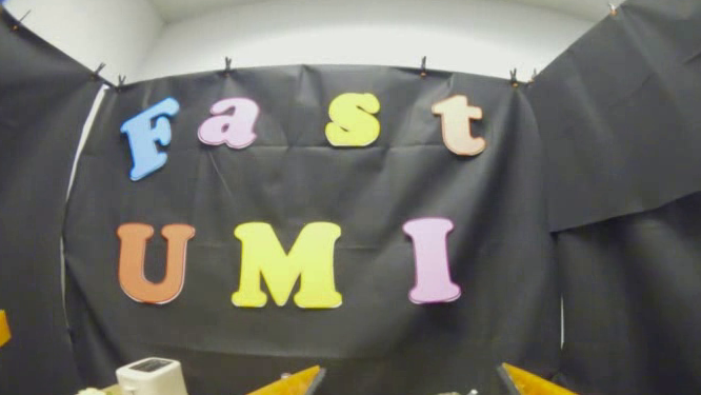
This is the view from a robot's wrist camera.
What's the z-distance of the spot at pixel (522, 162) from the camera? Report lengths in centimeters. 115.4
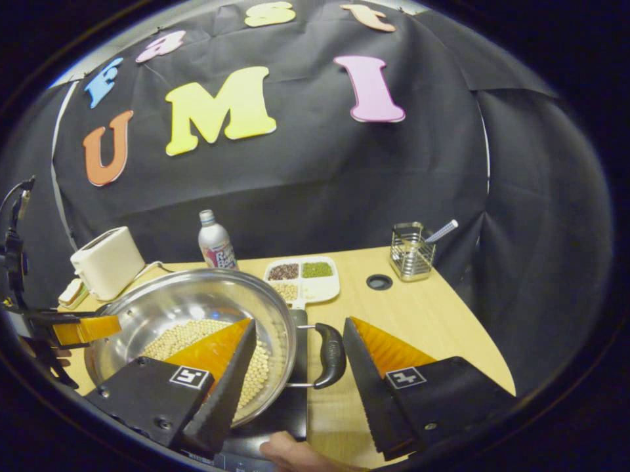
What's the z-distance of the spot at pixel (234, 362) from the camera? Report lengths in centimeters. 8.3
